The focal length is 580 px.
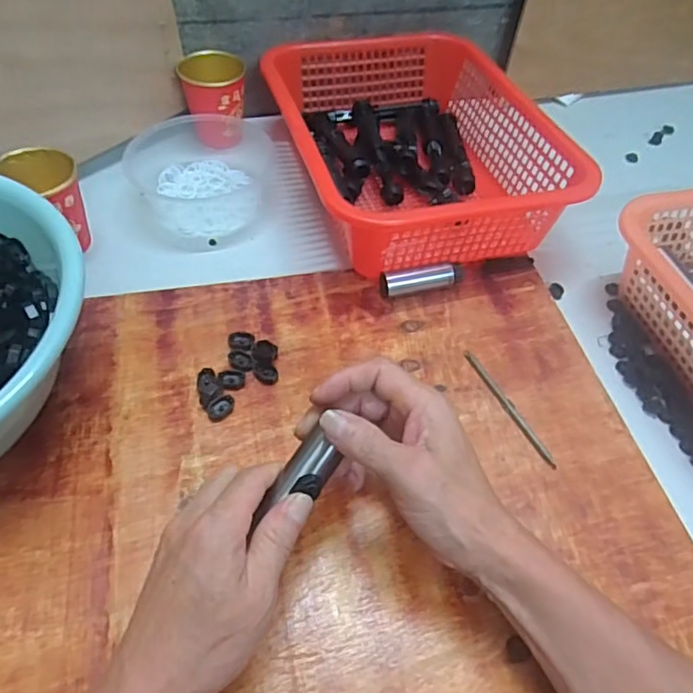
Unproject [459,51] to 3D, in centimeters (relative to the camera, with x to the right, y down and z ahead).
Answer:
(13.1, -34.2, 67.6)

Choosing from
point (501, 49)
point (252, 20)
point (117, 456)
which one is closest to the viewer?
point (117, 456)

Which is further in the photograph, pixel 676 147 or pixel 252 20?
pixel 676 147

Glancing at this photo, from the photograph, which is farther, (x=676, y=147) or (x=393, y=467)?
(x=676, y=147)

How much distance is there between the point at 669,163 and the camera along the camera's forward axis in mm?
711

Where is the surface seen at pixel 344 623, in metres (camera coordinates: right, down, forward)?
(-0.001, 0.171, 0.361)

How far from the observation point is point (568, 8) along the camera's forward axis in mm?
684

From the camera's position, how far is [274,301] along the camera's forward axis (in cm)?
51.9

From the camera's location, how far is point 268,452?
0.429m

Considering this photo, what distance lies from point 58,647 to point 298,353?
258mm

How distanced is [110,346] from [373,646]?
0.997 feet

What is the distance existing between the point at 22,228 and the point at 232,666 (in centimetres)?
35.7

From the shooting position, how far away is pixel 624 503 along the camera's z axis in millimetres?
419

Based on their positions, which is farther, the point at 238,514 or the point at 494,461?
the point at 494,461

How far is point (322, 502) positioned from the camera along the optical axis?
40.7cm

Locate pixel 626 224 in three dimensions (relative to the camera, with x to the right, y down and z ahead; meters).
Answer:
(0.238, -0.104, 0.496)

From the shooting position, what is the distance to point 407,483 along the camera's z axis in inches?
12.29

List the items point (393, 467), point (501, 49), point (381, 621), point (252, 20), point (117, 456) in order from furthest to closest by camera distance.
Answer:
point (501, 49), point (252, 20), point (117, 456), point (381, 621), point (393, 467)

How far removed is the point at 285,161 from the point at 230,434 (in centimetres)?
34.4

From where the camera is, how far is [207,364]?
0.472 meters

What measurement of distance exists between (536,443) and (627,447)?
71 mm

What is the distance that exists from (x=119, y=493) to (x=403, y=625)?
208 mm

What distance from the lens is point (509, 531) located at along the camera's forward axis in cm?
32.3
